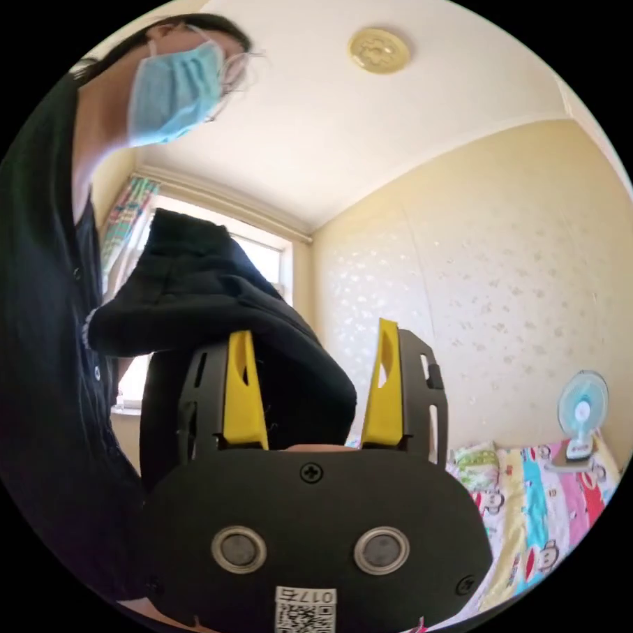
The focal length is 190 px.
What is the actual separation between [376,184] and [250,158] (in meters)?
1.525

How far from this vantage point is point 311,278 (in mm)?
2734

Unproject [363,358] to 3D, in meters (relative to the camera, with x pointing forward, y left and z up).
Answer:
(1.924, -0.476, -0.421)

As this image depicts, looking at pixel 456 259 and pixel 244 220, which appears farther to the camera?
pixel 244 220

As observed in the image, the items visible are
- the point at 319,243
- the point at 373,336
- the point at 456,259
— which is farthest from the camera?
the point at 319,243

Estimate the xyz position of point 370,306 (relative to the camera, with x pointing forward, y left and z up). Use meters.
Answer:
(1.976, -0.554, 0.109)

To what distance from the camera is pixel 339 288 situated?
234.4cm

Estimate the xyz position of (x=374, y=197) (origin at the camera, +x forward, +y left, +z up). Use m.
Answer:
(2.115, -0.722, 1.474)

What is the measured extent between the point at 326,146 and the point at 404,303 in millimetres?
1808

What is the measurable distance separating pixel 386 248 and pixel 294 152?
143.9 cm

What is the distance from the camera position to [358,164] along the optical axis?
1.827 metres

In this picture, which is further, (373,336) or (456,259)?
(373,336)

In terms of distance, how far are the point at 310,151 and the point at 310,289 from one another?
1.726 m

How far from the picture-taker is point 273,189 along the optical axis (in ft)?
6.897

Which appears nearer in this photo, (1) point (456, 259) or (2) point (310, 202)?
(1) point (456, 259)

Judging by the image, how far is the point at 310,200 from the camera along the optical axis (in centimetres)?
233.6

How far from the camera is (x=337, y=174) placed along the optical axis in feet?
6.468

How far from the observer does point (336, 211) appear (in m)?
2.542

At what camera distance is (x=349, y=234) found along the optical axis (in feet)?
7.710

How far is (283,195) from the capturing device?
221.5cm

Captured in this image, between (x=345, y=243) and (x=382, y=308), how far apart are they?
1037mm

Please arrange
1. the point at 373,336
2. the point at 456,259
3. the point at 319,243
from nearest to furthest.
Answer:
the point at 456,259, the point at 373,336, the point at 319,243

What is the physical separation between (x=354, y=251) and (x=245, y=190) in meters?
1.551
